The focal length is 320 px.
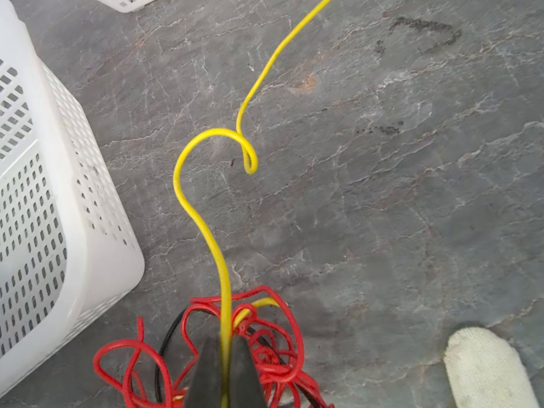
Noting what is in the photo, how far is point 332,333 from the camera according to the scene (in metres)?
0.208

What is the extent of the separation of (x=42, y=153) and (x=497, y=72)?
0.267m

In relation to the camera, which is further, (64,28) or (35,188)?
(64,28)

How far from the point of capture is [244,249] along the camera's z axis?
23.1 centimetres

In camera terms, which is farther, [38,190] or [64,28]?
[64,28]

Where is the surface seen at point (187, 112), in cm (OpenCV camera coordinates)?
(-7.3, -7.4, 26.4)

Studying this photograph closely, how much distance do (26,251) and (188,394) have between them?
30.3 centimetres

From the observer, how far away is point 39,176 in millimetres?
294

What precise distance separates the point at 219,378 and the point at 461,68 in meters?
0.221

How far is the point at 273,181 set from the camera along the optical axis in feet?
0.767

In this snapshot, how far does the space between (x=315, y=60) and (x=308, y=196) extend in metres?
0.098

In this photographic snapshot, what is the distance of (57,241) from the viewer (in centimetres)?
27.2

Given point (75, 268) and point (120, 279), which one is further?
point (120, 279)

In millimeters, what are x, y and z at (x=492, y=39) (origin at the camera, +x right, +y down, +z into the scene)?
(132, -95, 212)

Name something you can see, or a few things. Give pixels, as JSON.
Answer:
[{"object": "yellow cable", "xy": [205, 224]}]

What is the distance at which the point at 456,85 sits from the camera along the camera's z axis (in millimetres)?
213

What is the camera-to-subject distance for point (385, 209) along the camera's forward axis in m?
0.212

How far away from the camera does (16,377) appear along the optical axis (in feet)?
0.466
